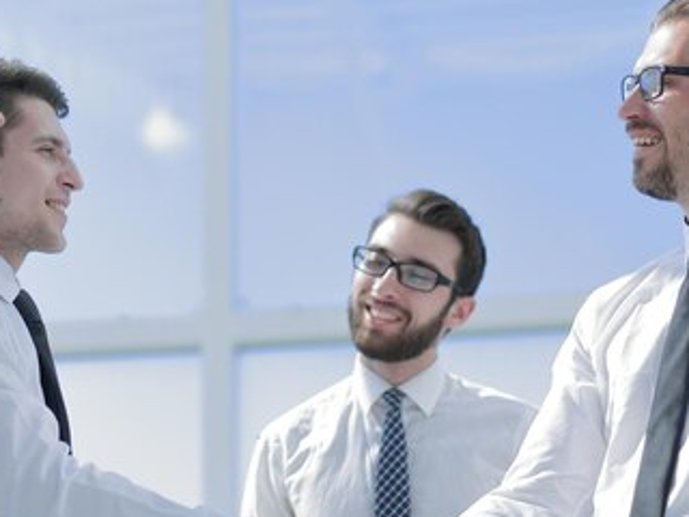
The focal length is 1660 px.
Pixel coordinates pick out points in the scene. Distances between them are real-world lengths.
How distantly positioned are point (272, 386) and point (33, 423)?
8.89ft

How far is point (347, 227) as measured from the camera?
17.5 feet

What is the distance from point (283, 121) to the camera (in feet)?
18.0

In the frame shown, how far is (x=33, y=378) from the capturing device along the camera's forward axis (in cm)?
266

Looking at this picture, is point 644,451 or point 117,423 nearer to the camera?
point 644,451

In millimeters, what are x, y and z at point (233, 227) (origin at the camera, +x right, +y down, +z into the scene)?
(-357, -100, 5349)

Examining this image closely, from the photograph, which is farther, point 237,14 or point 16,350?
point 237,14

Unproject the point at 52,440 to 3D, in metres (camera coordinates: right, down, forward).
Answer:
(-0.44, 0.27, 2.48)

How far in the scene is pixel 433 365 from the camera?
3.69m

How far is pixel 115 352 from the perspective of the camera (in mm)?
5251

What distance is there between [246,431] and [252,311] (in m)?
0.38

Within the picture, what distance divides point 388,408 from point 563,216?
6.14ft

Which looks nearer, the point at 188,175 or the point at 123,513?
the point at 123,513

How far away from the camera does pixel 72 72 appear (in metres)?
5.59

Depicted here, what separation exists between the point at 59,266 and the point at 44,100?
2199 millimetres

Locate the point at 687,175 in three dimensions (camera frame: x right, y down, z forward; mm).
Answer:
(553, -133, 2679)

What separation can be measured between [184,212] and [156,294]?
0.29 meters

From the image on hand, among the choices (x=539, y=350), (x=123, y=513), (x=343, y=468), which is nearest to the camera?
(x=123, y=513)

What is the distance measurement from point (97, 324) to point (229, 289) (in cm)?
44

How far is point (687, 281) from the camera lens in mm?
2587

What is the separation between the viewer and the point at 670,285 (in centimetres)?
267

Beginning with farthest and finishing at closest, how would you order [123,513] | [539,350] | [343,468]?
[539,350]
[343,468]
[123,513]

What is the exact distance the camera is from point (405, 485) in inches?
135
